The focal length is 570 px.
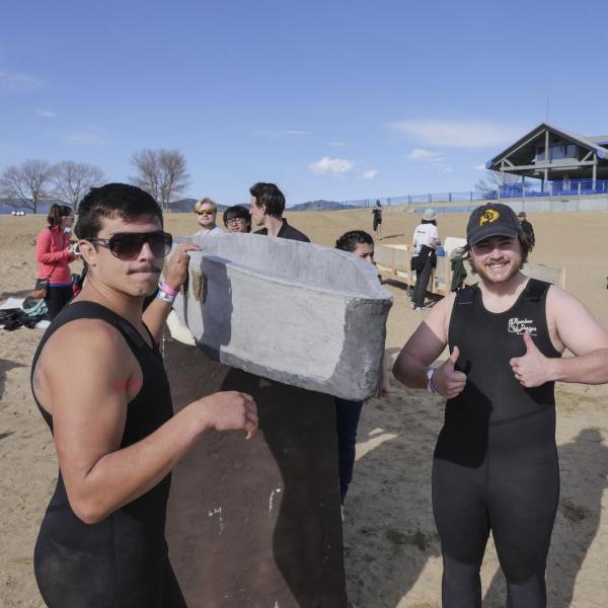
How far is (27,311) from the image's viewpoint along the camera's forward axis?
29.5ft

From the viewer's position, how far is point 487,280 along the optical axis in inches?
85.7

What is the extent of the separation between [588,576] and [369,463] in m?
1.75

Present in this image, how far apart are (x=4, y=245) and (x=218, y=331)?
70.5 ft

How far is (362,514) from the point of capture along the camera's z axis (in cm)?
382

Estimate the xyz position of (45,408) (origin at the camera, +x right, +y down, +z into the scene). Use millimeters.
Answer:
(-647, 262, 1419)

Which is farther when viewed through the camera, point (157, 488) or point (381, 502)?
point (381, 502)

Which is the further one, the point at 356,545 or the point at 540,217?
the point at 540,217

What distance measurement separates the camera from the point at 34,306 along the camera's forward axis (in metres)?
9.12

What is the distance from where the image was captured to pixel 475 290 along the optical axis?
2.29m

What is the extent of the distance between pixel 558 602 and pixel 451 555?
1246 millimetres

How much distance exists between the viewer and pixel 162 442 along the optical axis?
1253 mm

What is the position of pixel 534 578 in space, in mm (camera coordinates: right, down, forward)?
(861, 1024, 2121)

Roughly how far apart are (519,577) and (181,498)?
141cm

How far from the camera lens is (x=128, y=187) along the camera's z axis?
1.60 m

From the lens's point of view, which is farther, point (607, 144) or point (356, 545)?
point (607, 144)

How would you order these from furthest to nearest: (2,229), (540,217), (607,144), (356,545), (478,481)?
(607,144)
(540,217)
(2,229)
(356,545)
(478,481)

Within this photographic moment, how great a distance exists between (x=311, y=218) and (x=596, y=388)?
28089 millimetres

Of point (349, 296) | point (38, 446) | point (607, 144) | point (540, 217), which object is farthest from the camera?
point (607, 144)

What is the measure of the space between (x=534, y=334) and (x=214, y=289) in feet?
3.86

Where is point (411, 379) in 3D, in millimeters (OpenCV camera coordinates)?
(443, 310, 2328)

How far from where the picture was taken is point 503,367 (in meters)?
2.10

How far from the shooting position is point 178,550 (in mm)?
2518
